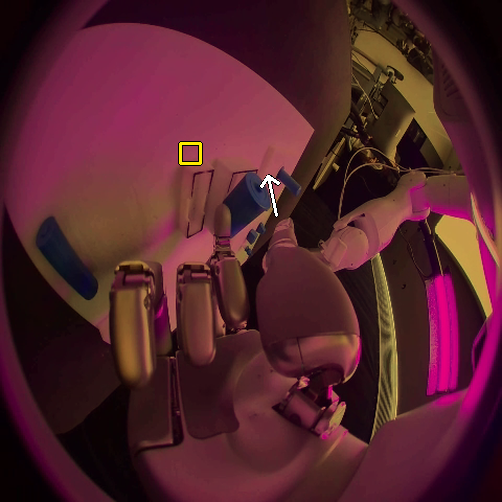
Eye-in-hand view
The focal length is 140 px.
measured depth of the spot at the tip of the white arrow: 19.4 cm.
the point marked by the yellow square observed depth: 8.5 cm.
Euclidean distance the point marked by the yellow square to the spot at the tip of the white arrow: 13.3 cm.
